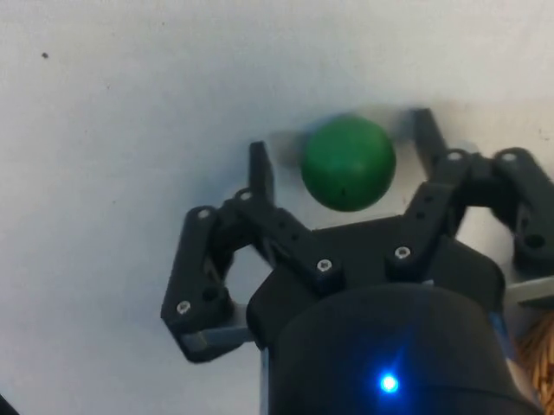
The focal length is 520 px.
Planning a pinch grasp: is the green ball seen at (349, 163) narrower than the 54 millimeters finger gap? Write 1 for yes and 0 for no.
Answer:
1
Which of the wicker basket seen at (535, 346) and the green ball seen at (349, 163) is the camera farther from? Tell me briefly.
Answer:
I'd go with the wicker basket.
